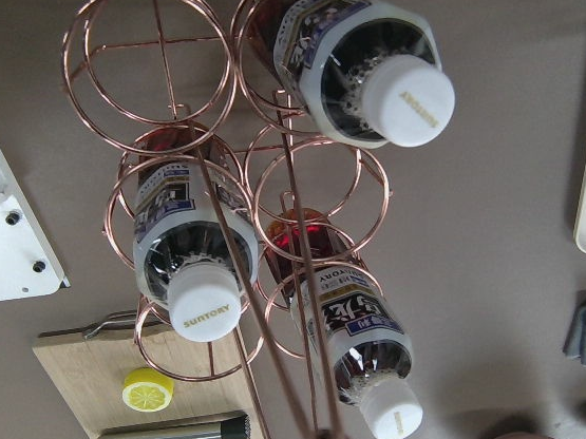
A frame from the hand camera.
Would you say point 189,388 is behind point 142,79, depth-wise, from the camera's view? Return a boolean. true
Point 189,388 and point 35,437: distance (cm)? 25.4 cm
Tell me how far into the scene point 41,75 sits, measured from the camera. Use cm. 40.4 cm
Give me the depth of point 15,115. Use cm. 42.1 cm
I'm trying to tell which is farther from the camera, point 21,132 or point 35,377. point 35,377
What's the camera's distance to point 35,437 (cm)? 67.0 cm
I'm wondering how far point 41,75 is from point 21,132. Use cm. 5.8 cm
